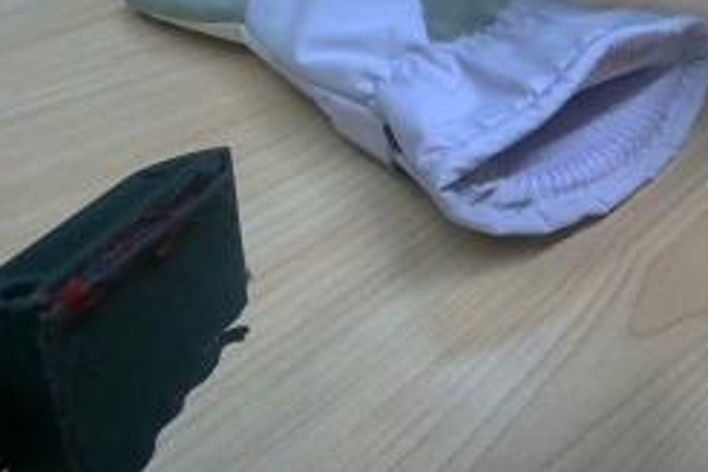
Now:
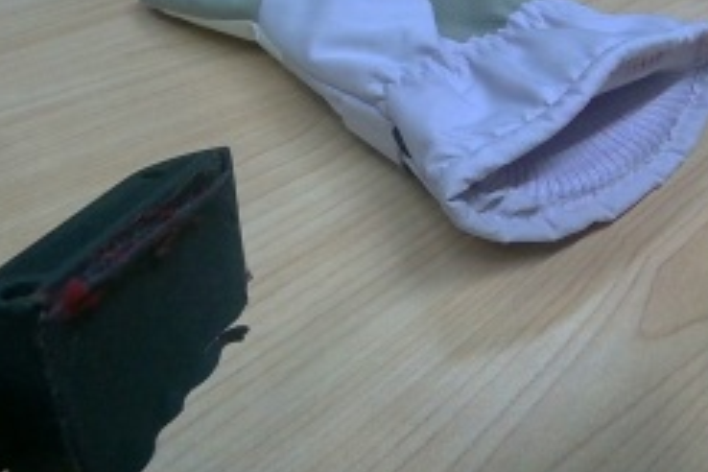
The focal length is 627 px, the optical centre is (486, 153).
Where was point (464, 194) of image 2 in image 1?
[455, 185]
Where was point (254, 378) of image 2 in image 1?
[245, 381]
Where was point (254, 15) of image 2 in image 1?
[242, 18]
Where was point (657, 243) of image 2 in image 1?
[648, 239]
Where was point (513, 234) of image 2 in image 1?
[506, 226]
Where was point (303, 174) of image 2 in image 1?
[293, 175]
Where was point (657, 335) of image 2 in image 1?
[649, 331]
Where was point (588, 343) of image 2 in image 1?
[580, 341]
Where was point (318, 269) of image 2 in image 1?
[308, 270]
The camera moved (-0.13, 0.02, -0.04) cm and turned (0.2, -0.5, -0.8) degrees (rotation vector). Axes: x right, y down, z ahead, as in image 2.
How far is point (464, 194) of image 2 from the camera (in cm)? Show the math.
Match in image 1: (455, 185)
Lens distortion: small
Without the rotation = (455, 185) rotated by (-0.2, 0.5, 0.8) degrees = (460, 187)
Shift in y = 187 − 194 = -7 px, too small to triangulate
Depth by eye ≈ 15.9 cm
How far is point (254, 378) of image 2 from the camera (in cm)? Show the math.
Match in image 1: (245, 381)
Lens distortion: small
Without the rotation = (245, 381) rotated by (-0.2, 0.5, 0.8) degrees = (248, 379)
Shift in x = 248 − 254 = -6 px, too small to triangulate
Depth by eye ≈ 14.1 cm
